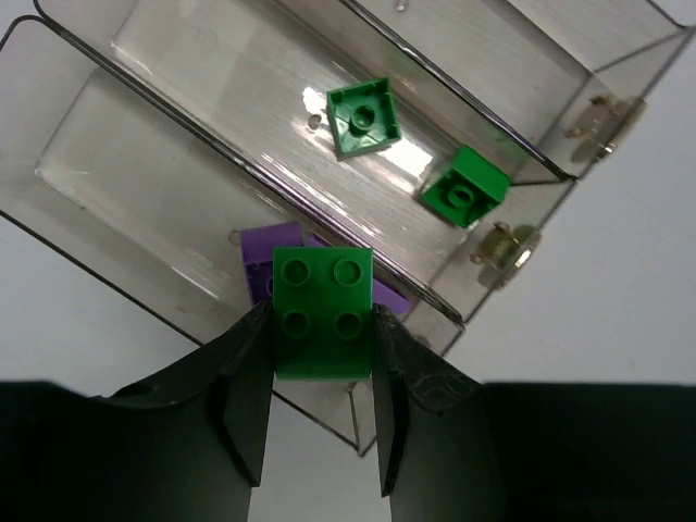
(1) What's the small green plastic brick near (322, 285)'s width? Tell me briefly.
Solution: Looks like 1.2 inches.
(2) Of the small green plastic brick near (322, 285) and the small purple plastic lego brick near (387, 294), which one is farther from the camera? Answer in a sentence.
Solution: The small purple plastic lego brick is more distant.
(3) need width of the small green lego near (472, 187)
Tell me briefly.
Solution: 1.2 inches
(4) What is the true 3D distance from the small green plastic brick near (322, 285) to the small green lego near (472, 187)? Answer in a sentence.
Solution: I get 4.6 inches.
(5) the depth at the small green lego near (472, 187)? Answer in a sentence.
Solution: The small green lego near (472, 187) sits about 8.5 inches away.
